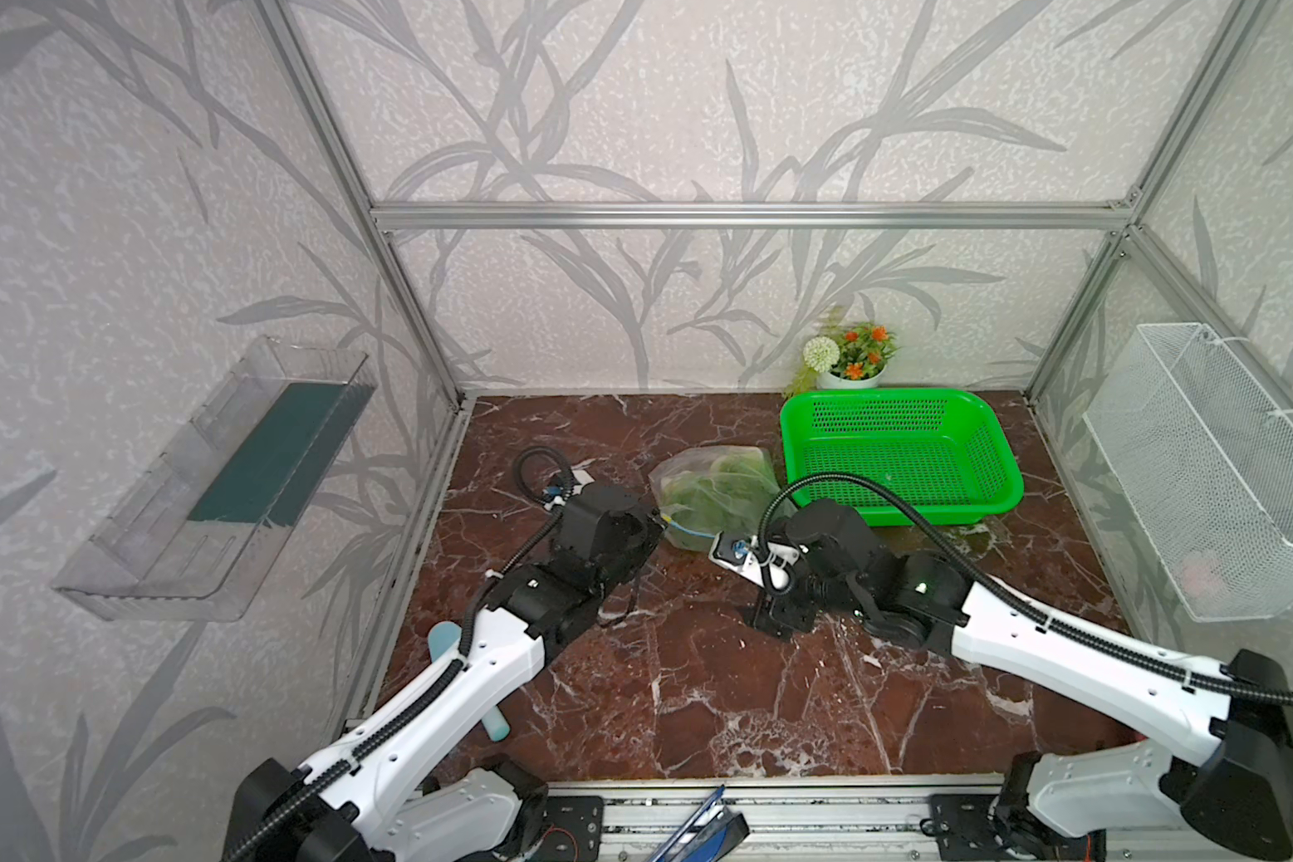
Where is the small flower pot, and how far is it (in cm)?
(826, 379), 110.5 cm
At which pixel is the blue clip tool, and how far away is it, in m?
(716, 825), 0.733 m
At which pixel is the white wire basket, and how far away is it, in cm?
(1246, 514), 63.7 cm
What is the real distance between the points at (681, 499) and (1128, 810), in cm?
58.9
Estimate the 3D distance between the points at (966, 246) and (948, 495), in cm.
42.8
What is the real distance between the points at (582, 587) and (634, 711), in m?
0.343
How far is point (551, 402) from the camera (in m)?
1.223
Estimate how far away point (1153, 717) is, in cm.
43.2
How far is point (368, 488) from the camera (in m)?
0.995
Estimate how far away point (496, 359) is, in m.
1.207
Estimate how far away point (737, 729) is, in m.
0.826
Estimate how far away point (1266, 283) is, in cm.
76.0
